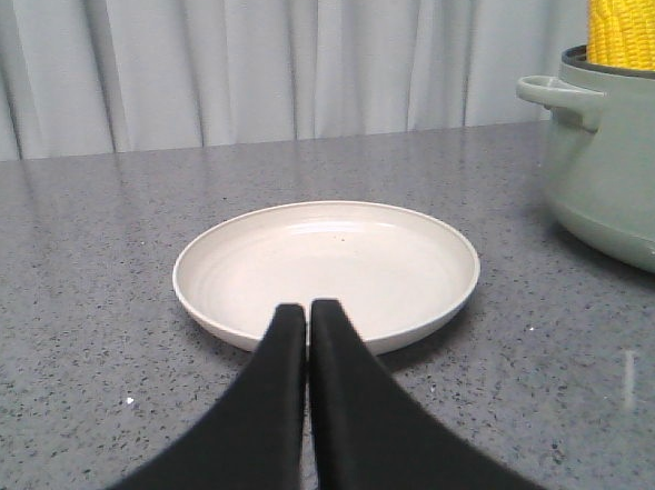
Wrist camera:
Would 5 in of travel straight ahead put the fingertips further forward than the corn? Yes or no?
no
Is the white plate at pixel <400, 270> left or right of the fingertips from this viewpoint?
right
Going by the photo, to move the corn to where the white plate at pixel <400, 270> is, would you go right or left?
left
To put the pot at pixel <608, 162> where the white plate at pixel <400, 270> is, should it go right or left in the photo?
left
